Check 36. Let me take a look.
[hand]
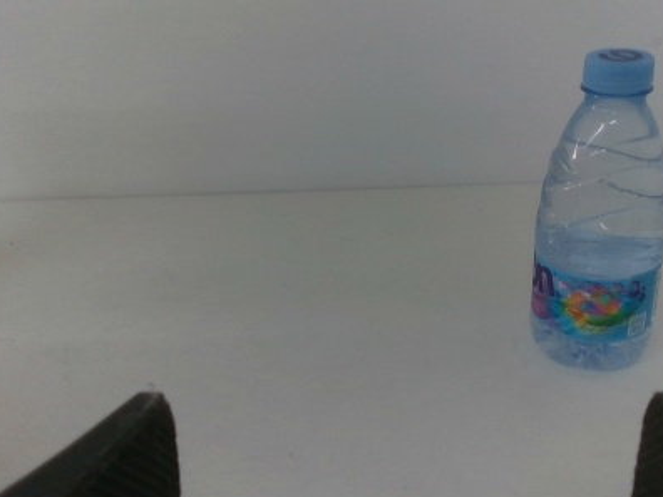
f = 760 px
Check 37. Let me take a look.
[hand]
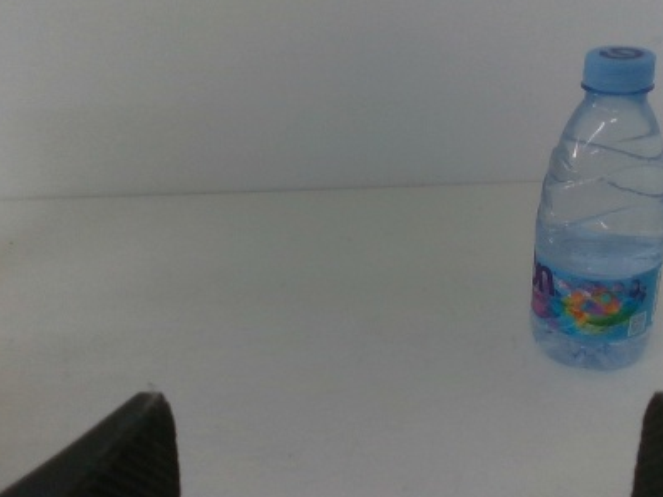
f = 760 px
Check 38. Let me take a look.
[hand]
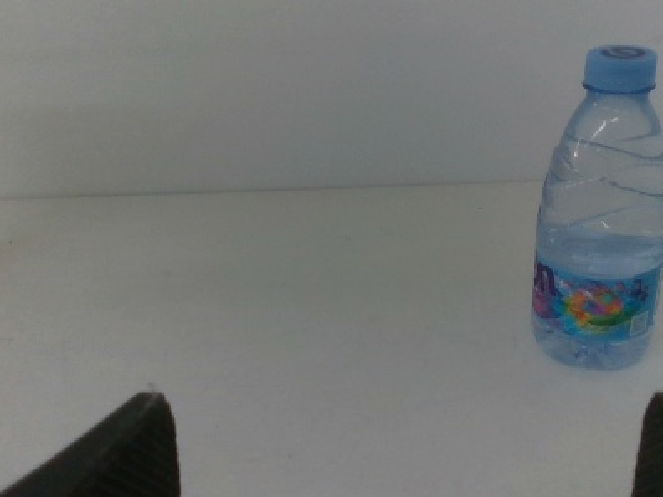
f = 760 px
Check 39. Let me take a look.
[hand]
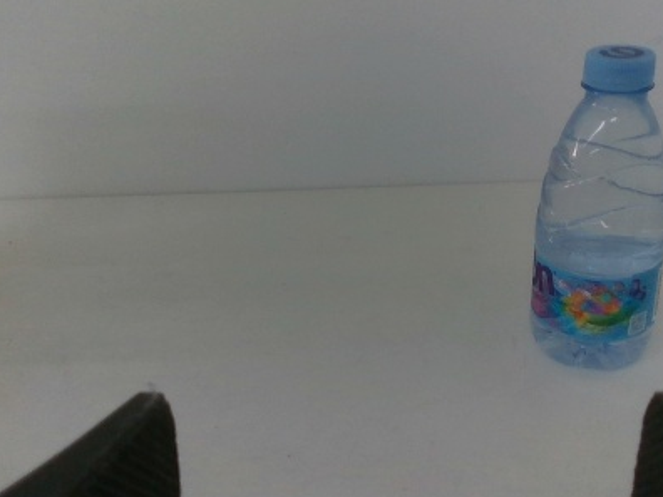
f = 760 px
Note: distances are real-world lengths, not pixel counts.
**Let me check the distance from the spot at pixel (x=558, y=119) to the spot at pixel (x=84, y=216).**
39.4 centimeters

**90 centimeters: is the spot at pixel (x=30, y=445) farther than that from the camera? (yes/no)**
no

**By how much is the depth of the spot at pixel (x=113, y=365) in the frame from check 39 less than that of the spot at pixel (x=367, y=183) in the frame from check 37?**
21.1 centimeters

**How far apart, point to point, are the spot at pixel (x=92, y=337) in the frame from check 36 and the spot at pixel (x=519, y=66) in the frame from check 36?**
37.3 centimeters

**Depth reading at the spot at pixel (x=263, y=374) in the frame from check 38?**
42.6 centimeters

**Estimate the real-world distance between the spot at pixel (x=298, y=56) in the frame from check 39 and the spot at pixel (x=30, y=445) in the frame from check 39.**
35.4 centimeters

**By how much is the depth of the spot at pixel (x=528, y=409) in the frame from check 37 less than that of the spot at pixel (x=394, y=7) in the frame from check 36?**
19.1 centimeters

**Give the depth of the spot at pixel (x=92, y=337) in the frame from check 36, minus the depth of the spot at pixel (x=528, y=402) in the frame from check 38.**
8.2 centimeters

